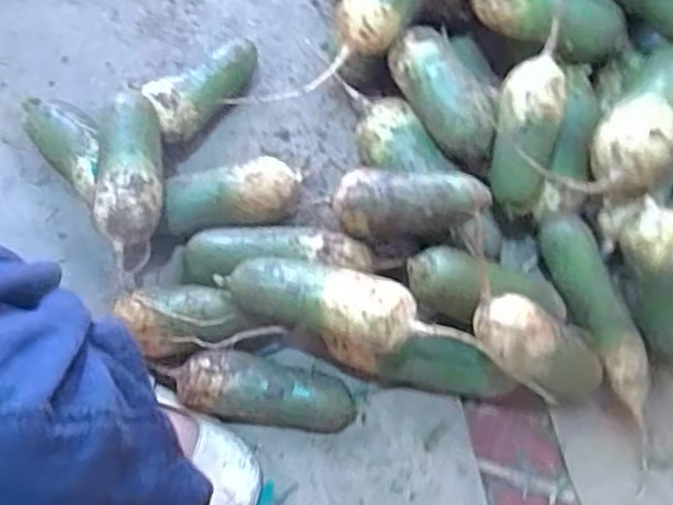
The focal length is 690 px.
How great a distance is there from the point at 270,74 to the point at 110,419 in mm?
572

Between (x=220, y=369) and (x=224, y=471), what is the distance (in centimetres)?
9.2

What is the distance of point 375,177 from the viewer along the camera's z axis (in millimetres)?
644

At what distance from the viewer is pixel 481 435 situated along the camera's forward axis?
0.662 metres

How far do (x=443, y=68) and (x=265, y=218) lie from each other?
22.7 cm

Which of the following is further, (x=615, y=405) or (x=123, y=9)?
(x=123, y=9)

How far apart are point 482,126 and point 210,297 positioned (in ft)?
0.987

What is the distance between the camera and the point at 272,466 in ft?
2.146

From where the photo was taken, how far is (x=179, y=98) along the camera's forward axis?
710 millimetres

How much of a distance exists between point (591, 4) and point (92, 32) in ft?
1.804

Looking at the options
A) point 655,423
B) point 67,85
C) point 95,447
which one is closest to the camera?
point 95,447

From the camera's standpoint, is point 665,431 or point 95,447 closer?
point 95,447

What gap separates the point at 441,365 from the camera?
629 mm

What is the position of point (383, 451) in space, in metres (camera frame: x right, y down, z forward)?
(0.045, 0.190, 0.654)

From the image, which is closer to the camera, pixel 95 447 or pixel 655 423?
pixel 95 447

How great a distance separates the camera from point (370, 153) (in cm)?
70.2

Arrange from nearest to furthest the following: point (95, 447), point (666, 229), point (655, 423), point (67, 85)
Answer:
point (95, 447) < point (666, 229) < point (655, 423) < point (67, 85)

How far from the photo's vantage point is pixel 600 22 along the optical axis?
0.671 meters

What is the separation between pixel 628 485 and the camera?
637 millimetres

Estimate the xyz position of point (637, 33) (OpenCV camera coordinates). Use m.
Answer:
(0.296, -0.215, 0.677)

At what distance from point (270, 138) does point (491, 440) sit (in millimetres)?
393

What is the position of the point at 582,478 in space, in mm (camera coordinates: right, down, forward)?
(232, 213, 641)

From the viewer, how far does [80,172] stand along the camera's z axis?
2.258 feet
